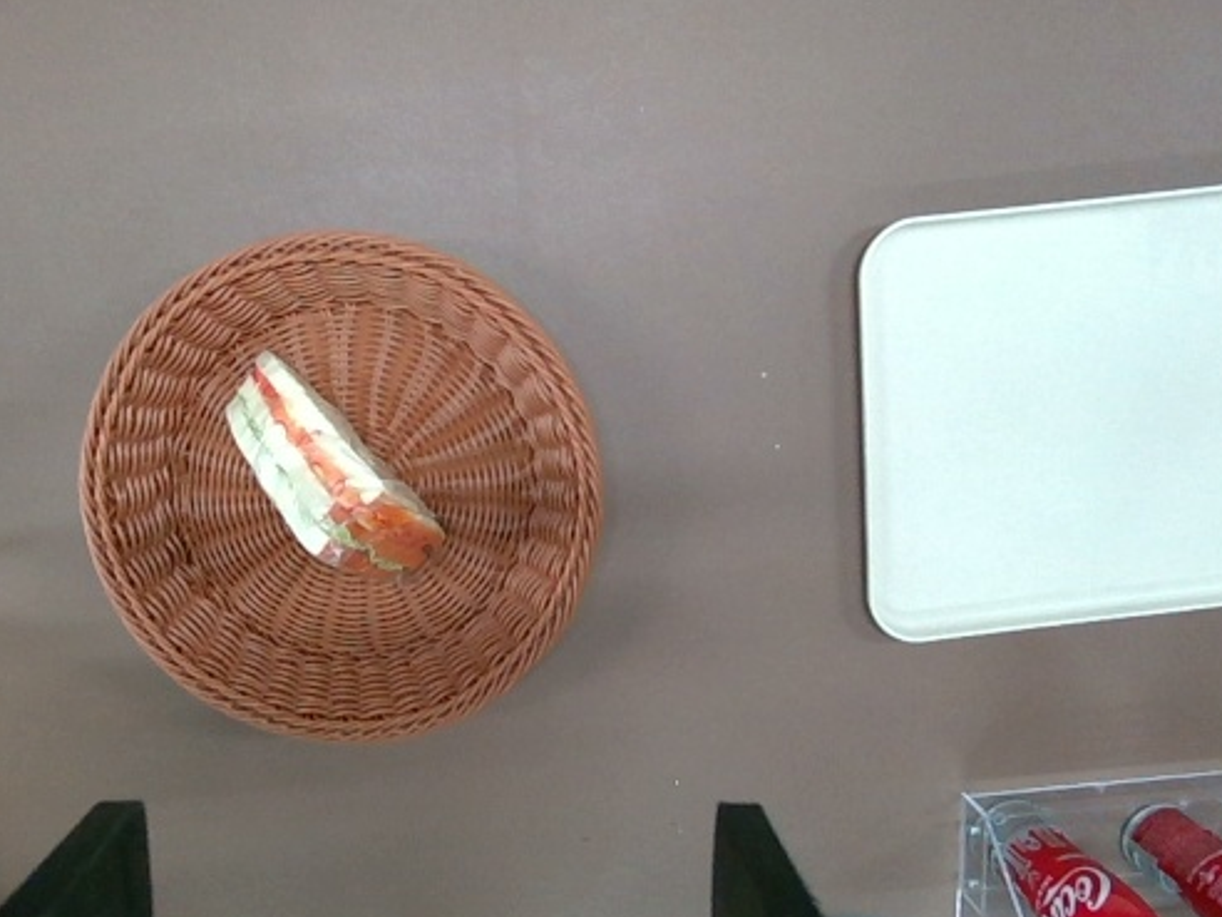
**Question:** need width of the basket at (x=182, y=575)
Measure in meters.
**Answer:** ~0.293 m

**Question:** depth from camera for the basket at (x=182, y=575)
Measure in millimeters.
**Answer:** ~588 mm

